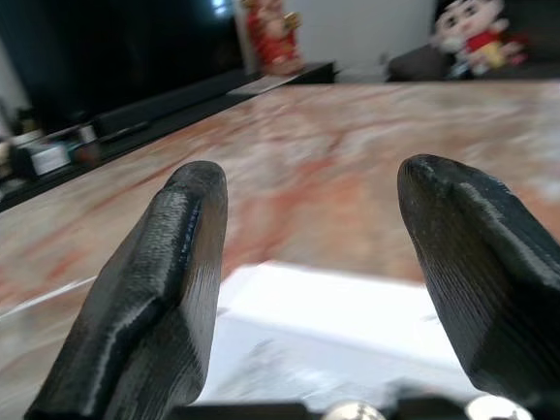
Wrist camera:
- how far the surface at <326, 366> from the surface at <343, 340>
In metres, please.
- 0.017 m
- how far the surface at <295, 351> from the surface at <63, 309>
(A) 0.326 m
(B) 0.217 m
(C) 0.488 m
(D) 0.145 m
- B
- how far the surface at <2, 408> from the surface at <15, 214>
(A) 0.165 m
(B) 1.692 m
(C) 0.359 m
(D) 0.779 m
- C
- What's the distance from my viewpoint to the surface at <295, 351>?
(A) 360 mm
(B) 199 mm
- B
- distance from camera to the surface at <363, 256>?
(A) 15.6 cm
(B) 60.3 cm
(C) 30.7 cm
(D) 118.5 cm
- C
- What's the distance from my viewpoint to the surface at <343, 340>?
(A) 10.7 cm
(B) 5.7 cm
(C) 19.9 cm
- C
